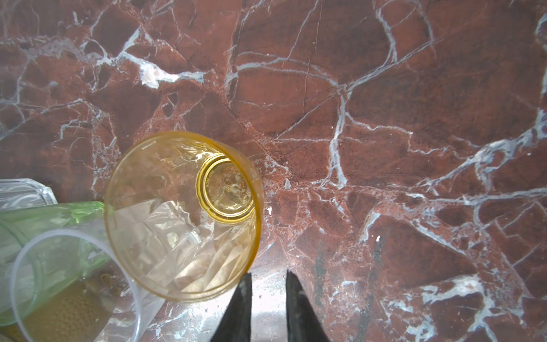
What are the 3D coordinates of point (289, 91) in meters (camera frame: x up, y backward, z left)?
(0.068, -0.173, -0.021)

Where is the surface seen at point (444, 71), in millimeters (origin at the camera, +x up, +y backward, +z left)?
(78, -159, -147)

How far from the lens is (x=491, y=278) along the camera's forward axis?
17.1 cm

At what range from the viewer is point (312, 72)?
0.555 feet

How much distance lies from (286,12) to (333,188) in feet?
0.494

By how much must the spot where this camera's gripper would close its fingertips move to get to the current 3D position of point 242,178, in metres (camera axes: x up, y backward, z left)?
(0.045, -0.091, 0.022)

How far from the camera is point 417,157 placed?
0.167 meters

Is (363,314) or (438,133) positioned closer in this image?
(438,133)

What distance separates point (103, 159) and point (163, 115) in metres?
0.080

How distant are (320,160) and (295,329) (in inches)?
5.23

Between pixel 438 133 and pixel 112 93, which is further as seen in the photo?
pixel 112 93

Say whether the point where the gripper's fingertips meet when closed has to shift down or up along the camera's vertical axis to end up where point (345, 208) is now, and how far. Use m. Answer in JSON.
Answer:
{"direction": "up", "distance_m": 0.019}

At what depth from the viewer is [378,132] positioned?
0.169m

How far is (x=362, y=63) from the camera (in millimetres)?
164

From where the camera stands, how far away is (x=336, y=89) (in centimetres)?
16.9

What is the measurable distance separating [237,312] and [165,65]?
0.658 ft

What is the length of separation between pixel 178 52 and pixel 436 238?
28.4 centimetres

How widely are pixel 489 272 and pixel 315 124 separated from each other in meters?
0.197

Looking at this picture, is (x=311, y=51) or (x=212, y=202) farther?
(x=212, y=202)

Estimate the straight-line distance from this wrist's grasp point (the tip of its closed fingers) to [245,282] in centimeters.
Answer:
1.3

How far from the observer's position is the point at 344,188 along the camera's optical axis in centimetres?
17.6

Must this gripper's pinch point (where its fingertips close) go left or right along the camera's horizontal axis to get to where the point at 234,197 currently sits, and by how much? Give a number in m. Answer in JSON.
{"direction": "left", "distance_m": 0.030}

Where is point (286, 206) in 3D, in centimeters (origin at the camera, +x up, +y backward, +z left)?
(-3.0, -18.4, -1.9)

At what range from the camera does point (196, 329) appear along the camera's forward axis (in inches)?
8.16

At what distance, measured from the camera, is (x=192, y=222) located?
0.190 m
